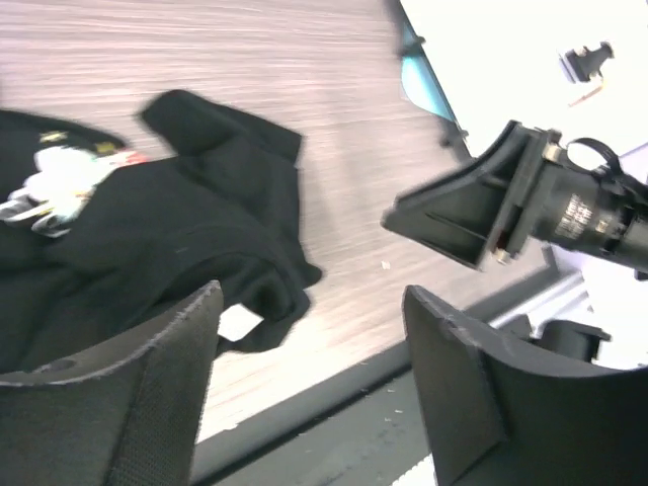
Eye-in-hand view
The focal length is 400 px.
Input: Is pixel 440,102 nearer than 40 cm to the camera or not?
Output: no
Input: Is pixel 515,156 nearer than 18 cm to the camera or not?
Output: no
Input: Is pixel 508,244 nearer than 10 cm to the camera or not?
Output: no
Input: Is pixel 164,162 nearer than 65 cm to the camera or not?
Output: yes
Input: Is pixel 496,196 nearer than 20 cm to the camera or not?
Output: no
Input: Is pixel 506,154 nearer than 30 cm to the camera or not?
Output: yes
